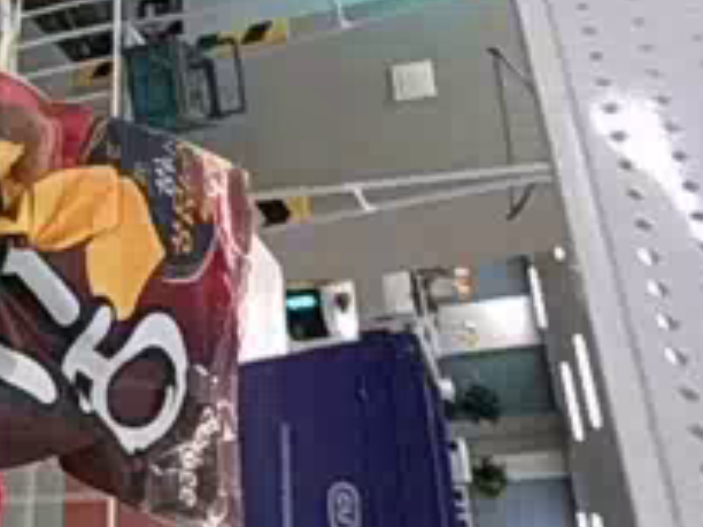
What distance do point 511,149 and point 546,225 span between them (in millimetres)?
375

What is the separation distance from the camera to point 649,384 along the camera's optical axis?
13.87 inches

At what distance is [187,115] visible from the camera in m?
1.961

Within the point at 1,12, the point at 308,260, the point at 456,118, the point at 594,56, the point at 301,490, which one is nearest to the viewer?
the point at 594,56

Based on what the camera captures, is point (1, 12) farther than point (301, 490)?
No

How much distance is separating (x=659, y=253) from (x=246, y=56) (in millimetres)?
2270

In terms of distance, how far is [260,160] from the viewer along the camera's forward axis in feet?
7.717

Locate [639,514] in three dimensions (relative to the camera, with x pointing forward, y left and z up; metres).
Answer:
(0.337, -0.119, -0.105)

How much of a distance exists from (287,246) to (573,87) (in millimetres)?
2117

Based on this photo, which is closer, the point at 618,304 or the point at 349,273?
the point at 618,304

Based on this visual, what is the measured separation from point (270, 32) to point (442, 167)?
0.783 metres

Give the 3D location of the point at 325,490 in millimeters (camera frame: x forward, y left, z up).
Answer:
(1178, 44, -350)

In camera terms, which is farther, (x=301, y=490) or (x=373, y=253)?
(x=373, y=253)

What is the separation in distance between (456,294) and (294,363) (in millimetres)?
9739

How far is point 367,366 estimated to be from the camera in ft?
4.011

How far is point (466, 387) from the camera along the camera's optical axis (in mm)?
11375

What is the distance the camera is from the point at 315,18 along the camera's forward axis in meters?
2.474

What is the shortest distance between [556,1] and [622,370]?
0.203 m

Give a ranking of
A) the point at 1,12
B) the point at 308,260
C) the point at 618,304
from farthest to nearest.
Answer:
the point at 308,260 > the point at 1,12 > the point at 618,304

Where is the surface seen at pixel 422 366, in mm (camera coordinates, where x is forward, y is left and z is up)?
(1207, -106, -160)

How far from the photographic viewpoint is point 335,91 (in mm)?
2361

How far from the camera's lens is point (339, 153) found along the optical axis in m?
2.301

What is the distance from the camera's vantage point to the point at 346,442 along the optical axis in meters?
1.195
